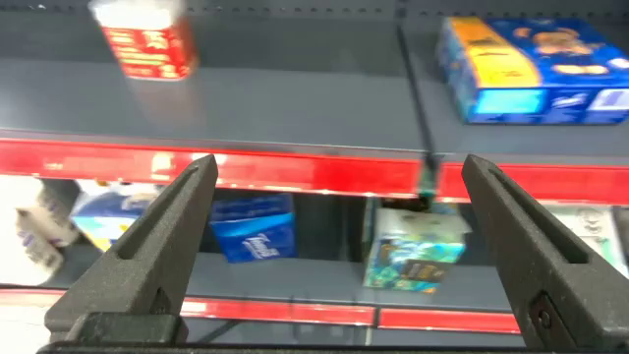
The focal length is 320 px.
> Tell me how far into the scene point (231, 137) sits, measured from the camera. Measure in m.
0.328
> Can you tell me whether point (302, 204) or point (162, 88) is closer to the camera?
point (162, 88)
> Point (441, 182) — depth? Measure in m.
0.313
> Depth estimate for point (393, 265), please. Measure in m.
0.565
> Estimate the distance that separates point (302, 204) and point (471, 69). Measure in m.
0.530
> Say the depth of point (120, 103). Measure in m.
0.370
